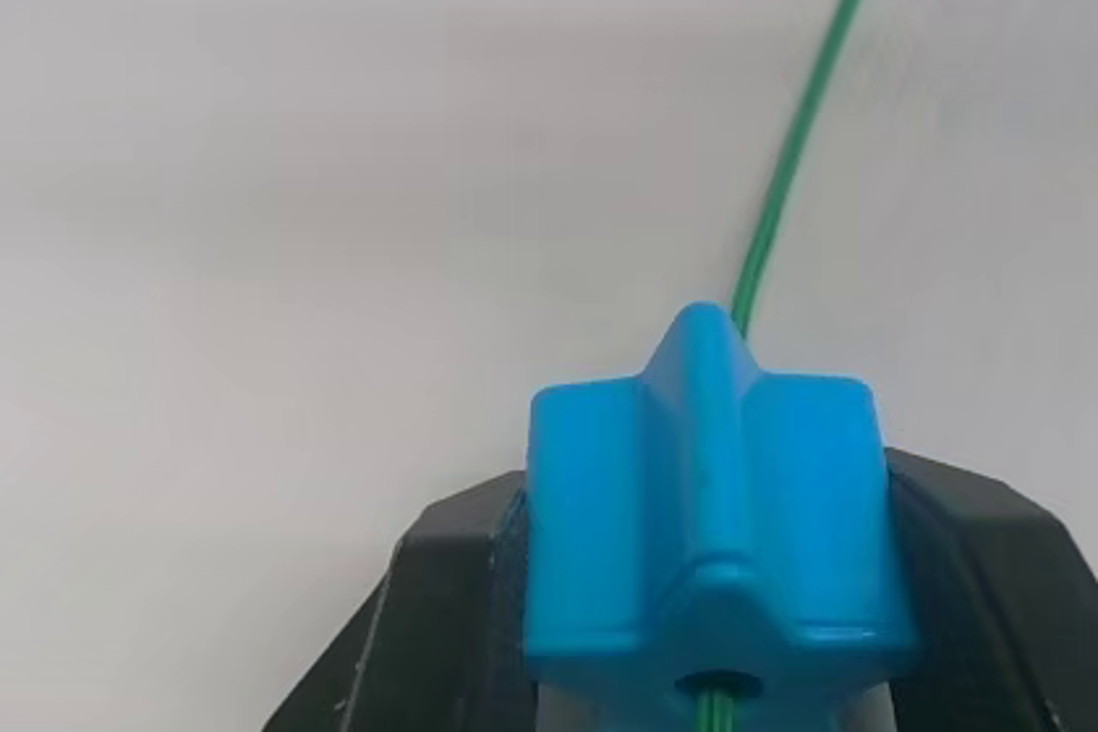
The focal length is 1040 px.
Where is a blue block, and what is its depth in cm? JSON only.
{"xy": [712, 537], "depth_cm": 7.3}
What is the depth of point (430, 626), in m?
0.069
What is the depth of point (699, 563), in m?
0.073
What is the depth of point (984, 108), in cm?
14.7
